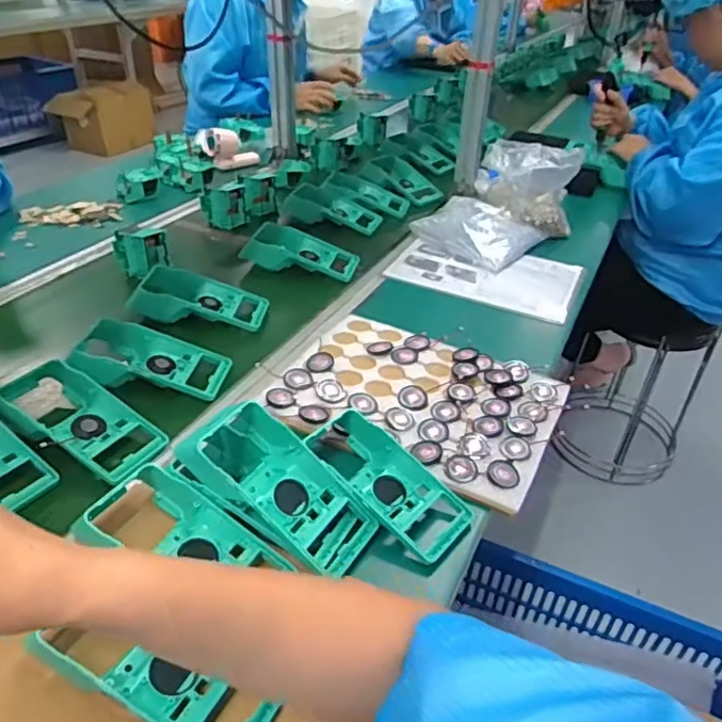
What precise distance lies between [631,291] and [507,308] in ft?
2.67

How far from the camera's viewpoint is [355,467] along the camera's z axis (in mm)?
653

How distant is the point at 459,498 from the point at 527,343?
1.421 ft

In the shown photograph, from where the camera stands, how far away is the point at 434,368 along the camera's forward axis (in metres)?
0.80

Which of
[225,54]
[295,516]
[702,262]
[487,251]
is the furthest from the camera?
[225,54]

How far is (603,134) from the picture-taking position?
1.60 metres

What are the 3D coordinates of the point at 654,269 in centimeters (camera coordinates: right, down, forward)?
(68.3, -21.1, 141.6)

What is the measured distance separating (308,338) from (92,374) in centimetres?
27.6

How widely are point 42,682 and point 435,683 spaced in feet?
1.02

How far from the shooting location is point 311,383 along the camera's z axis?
0.75 meters

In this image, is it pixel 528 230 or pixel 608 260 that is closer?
pixel 528 230

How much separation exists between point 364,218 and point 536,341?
47.2 centimetres

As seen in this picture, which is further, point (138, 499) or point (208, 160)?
point (208, 160)

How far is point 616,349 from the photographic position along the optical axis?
1872 millimetres

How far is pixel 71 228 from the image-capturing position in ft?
3.80

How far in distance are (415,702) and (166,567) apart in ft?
0.50

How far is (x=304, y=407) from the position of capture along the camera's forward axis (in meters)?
0.71

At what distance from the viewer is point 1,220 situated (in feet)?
3.96

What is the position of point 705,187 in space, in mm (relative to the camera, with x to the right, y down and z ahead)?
(653, -327, 1162)

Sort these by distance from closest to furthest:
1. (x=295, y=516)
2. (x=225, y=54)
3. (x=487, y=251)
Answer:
(x=295, y=516) < (x=487, y=251) < (x=225, y=54)

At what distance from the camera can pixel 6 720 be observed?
418 millimetres

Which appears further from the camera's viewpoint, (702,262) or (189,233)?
(702,262)

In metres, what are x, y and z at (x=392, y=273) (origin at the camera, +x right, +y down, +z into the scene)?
(0.056, -0.149, 1.060)
